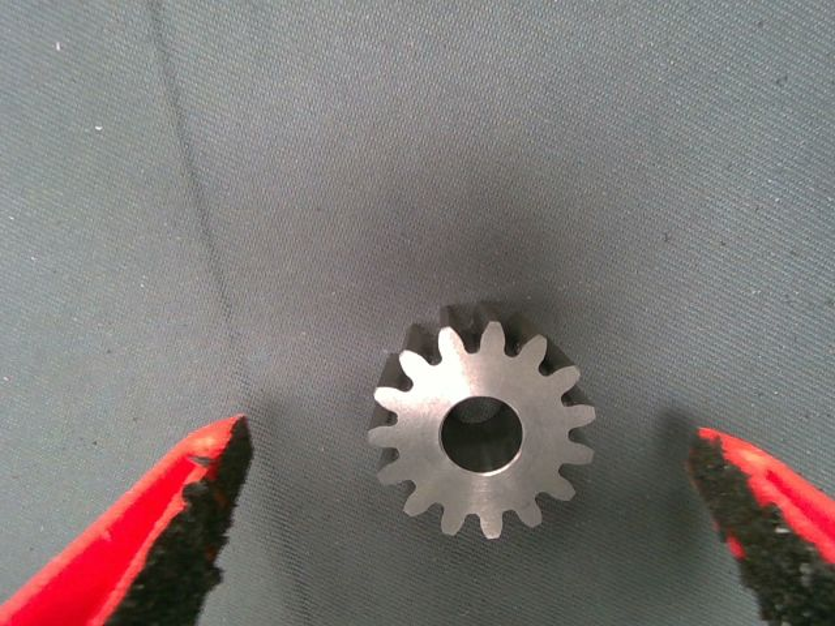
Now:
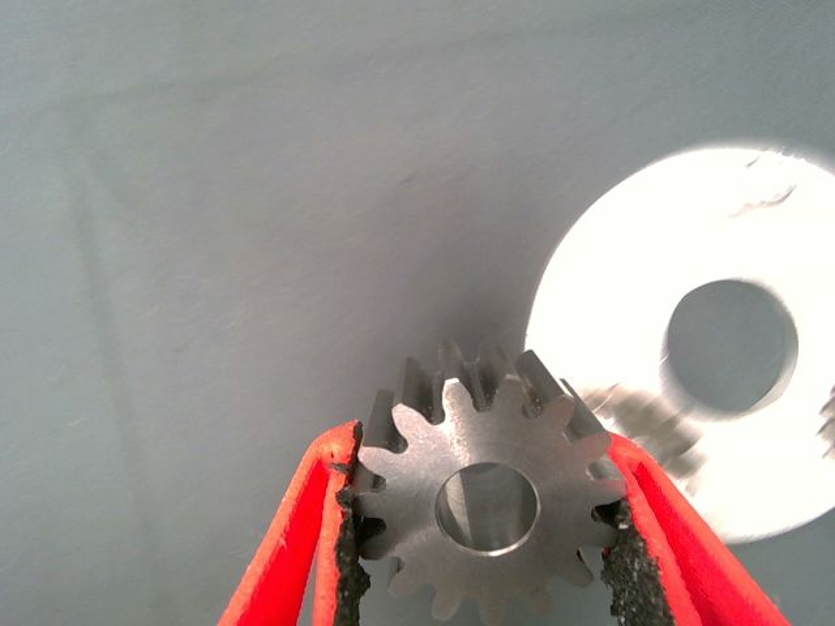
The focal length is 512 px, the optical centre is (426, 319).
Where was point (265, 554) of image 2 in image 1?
on the gripper
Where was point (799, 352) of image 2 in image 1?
out of view
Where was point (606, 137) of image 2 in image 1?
out of view
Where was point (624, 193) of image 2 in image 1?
out of view
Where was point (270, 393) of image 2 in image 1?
[451, 69]
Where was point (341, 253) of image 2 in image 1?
out of view
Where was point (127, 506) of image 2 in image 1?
[210, 281]
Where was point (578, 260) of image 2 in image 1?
out of view
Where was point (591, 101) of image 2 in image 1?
out of view
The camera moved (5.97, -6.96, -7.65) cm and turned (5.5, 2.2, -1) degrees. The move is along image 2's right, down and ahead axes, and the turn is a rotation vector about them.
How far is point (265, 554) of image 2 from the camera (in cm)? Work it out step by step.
Match in image 1: it moves with the camera, so can't triangulate
Estimated depth: about 6.5 cm
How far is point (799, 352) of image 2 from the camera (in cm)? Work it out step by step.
Match in image 1: out of view, so can't triangulate
Estimated depth: about 18.3 cm
